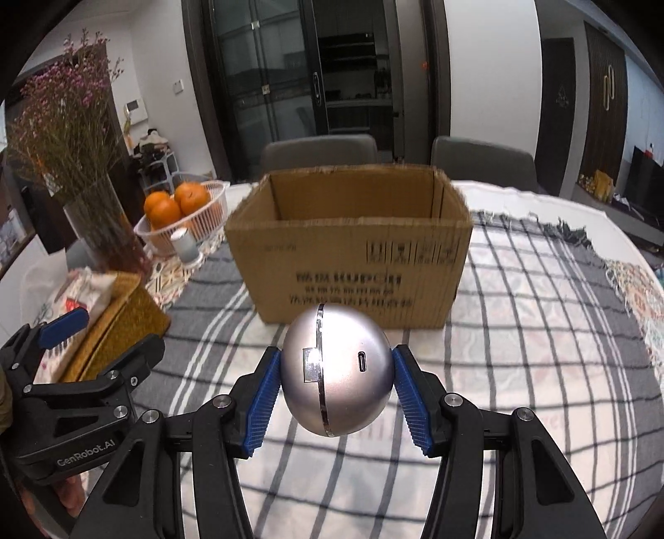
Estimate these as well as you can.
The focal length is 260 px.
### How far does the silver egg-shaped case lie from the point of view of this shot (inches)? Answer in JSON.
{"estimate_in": 3.9}

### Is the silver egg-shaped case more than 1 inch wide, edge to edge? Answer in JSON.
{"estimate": true}

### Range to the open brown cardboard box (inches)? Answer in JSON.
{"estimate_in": 9.2}

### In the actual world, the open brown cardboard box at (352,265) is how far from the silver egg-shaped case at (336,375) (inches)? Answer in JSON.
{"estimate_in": 5.7}

